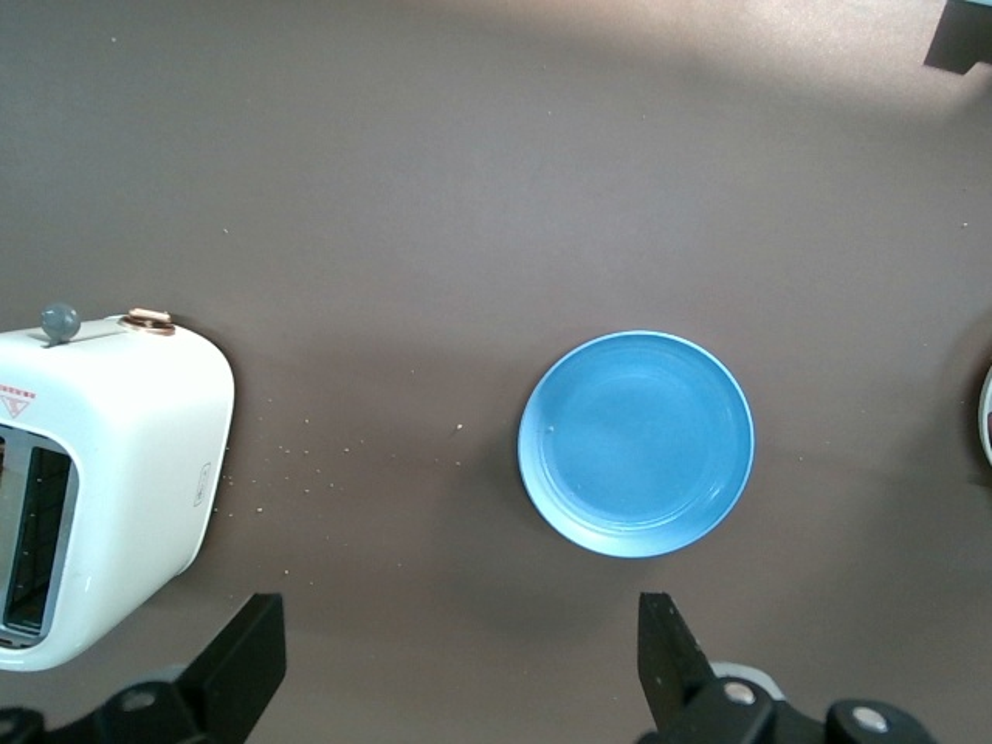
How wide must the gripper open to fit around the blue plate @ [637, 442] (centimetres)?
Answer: ~20.0 cm
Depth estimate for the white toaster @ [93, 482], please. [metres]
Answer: ~0.371 m
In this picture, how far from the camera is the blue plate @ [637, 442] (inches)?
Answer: ~20.8 in
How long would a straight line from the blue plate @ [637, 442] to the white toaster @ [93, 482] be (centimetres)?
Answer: ~40.5 cm
